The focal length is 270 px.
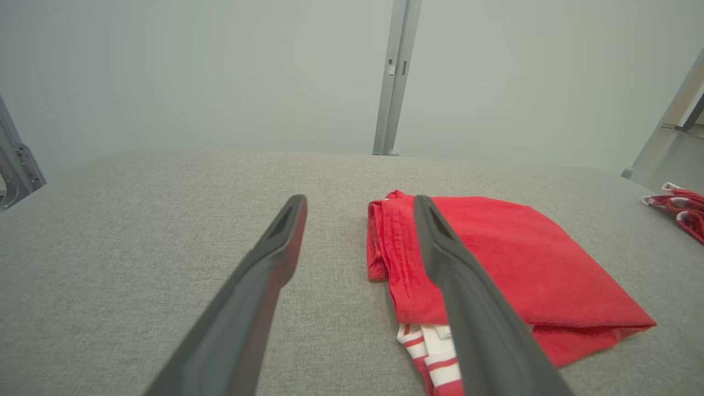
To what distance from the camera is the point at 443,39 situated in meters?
0.707

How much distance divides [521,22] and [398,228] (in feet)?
2.580

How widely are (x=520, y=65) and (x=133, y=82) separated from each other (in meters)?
1.057

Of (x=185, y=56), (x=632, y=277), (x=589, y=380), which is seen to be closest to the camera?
(x=589, y=380)

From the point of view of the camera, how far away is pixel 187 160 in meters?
0.414

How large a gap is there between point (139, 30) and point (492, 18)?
0.882m

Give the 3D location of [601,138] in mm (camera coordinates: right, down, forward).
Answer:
(881, -178, 913)

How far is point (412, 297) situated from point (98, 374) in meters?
0.223

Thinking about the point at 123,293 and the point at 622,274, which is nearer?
the point at 123,293

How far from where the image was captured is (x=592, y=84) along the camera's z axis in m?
0.809

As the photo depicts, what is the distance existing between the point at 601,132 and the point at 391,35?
82.2 centimetres

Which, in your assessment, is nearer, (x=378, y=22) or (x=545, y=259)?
(x=545, y=259)

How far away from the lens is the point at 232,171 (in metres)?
0.387

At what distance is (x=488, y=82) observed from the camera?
778 millimetres

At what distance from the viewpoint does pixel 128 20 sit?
59.2 cm

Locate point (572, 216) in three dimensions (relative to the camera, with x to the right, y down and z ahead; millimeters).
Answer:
(309, 38, 366)

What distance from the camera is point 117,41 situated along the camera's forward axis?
2.004 ft

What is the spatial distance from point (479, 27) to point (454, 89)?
0.166 metres

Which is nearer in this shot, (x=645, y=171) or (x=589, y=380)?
(x=589, y=380)

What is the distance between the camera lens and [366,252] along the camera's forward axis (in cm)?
27.1

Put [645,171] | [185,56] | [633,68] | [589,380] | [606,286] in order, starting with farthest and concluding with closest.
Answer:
[645,171], [633,68], [185,56], [606,286], [589,380]

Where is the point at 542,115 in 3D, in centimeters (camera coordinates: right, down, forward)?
(61.1, -23.9, 84.6)

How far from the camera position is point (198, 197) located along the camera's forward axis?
326 millimetres
